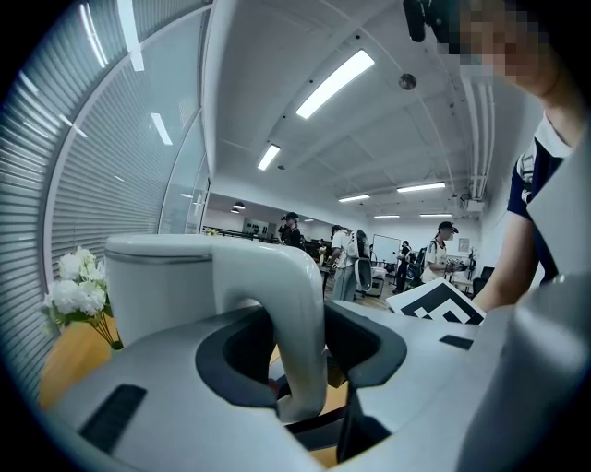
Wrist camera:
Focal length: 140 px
### How much distance separates the camera from point (x=348, y=249)? Tell me briefly.
It's 1.81 meters away.

### Which has the larger depth value, point (x=227, y=114) or point (x=221, y=128)? Tell me briefly.
Probably point (x=221, y=128).

### What's the depth to point (x=343, y=115)? Tell me briefly.
The depth is 2.17 meters.

